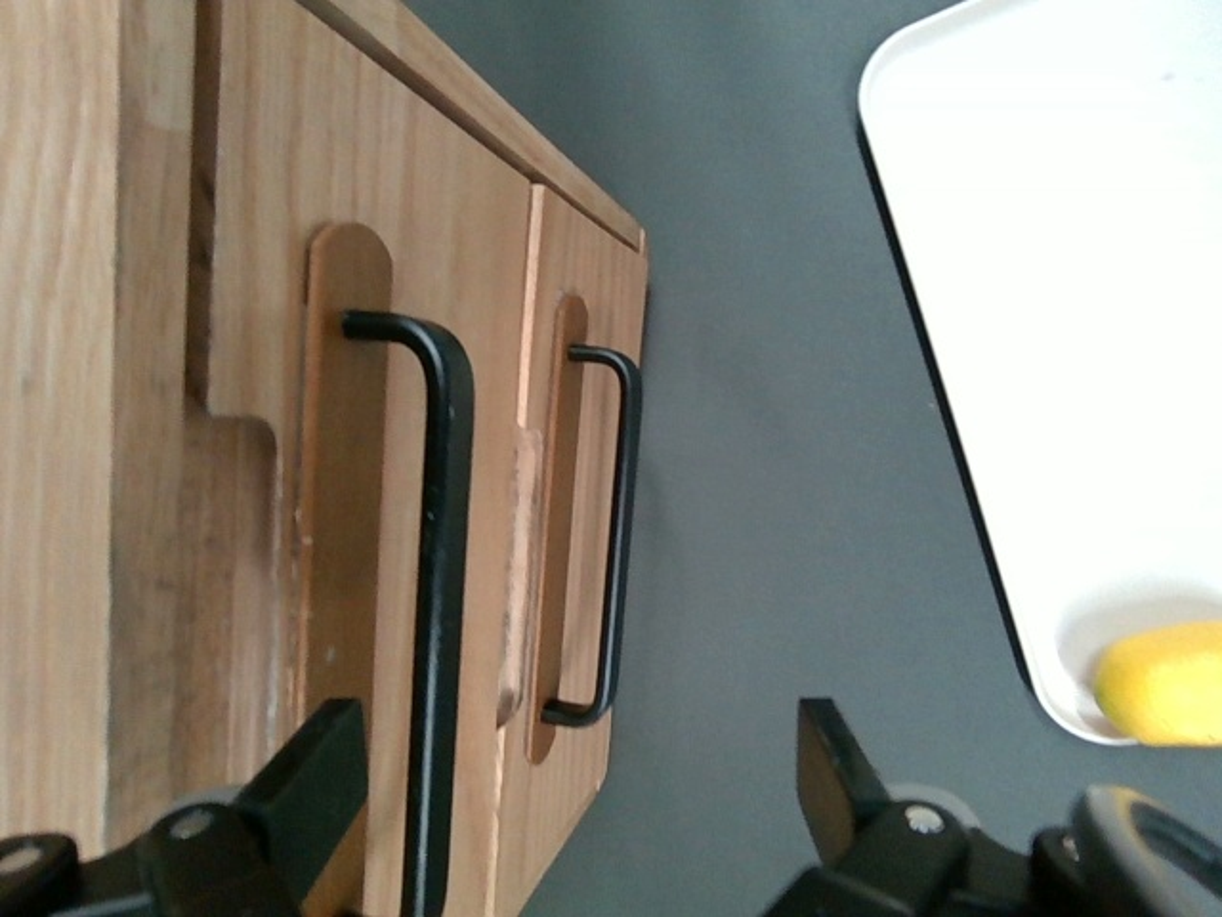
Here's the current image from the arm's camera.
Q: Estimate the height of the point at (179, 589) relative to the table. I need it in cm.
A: It's 32cm up.
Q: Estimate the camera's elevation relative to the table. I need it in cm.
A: It's 43cm up.
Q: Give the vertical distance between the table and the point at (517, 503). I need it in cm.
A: It's 17cm up.
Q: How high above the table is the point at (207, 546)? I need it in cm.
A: It's 32cm up.
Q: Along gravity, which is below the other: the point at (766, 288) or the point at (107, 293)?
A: The point at (766, 288) is lower.
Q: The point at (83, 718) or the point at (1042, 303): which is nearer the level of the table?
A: It's the point at (1042, 303).
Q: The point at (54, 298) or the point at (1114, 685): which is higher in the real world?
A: The point at (54, 298) is higher.
